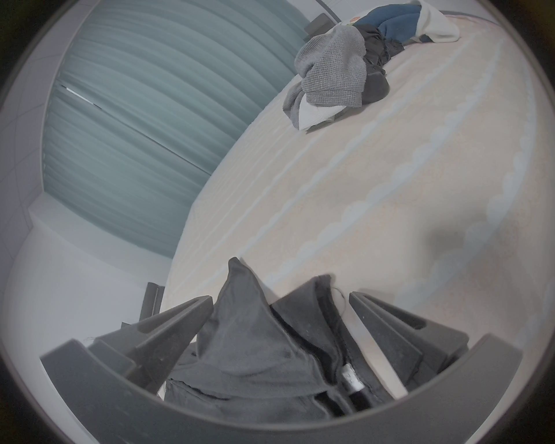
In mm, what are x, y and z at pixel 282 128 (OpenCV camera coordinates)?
(14, -249, 359)

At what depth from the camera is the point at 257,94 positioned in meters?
1.011

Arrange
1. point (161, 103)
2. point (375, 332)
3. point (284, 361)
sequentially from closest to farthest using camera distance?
point (375, 332) → point (284, 361) → point (161, 103)

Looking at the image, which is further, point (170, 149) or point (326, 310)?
point (170, 149)

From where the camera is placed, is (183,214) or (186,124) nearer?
(186,124)

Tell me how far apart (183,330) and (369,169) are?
18.6 centimetres

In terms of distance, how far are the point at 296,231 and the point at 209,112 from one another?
4.589 ft

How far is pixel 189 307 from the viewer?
6.7 cm

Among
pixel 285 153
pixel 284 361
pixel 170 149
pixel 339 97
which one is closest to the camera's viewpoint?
pixel 284 361

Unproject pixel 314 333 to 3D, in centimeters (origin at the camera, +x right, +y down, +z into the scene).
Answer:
(2.7, 8.1, 9.3)

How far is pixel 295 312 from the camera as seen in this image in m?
0.110

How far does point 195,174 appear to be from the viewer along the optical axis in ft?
4.414

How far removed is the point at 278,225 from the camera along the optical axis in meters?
0.196

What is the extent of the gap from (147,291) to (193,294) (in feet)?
6.865

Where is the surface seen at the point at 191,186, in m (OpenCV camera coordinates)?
(-0.900, -0.375, 1.420)

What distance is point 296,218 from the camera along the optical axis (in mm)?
176

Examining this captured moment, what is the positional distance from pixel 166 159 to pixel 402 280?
1707mm

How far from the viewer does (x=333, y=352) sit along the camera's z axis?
0.080 metres

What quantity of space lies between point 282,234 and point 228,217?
21.5 cm

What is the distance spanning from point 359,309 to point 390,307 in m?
0.020

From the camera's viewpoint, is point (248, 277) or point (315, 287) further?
point (248, 277)

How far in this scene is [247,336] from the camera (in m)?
0.130

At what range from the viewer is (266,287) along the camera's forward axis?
164 millimetres
